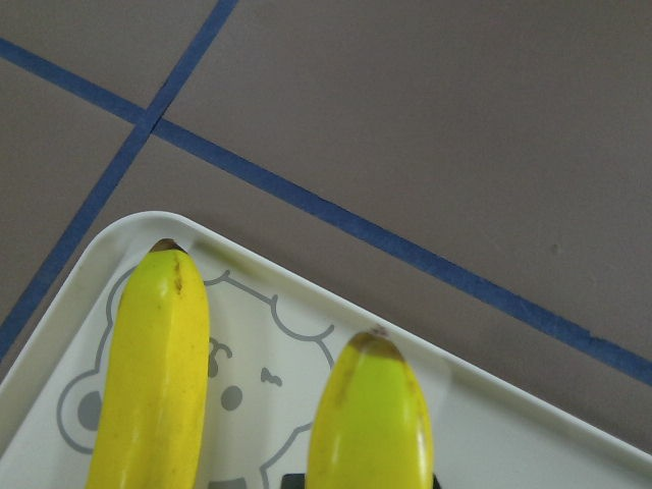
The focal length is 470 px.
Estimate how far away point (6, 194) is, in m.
0.24
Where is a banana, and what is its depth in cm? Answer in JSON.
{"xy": [148, 443], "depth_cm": 16.5}
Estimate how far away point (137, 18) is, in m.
0.26
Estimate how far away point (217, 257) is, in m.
0.22
